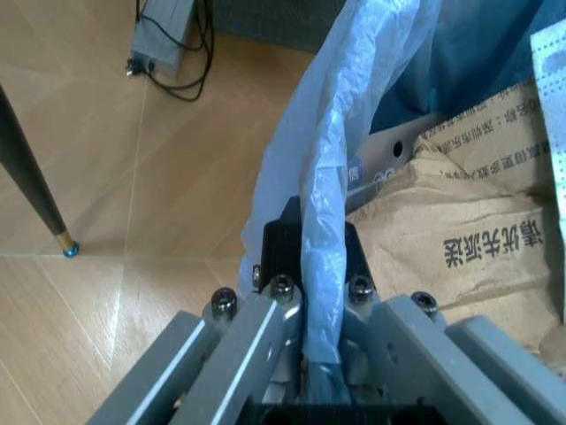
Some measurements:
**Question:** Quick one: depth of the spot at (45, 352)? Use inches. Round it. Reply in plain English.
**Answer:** The spot at (45, 352) has a depth from the camera of 25 in.

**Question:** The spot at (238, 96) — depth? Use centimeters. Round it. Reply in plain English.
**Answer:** The distance from the camera to the spot at (238, 96) is 93 cm.

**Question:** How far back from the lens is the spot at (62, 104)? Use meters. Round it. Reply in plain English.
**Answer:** The spot at (62, 104) has a depth from the camera of 0.79 m.

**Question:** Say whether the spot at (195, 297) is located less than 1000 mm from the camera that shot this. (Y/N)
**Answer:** Y

